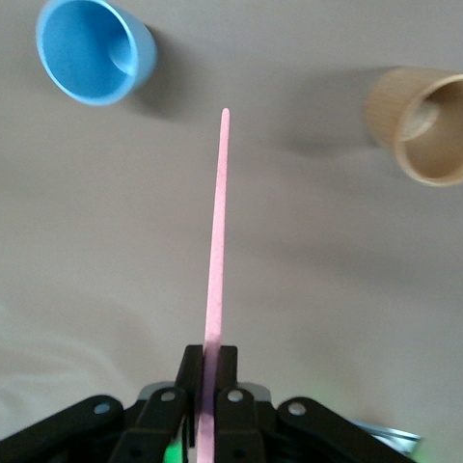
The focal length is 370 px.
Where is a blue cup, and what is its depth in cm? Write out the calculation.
Location: (94, 49)
Opposite edges: (38, 53), (156, 53)
Size in pixels = 156 - 38 = 118 px
Actual size: about 10.8 cm
Distance = focal length * actual size / size in pixels = 370 * 10.8 / 118 = 33.9 cm
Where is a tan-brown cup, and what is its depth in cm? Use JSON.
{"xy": [443, 126], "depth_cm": 36.7}
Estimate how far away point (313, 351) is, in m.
0.548
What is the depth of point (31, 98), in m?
0.414
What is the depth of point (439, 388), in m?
0.562
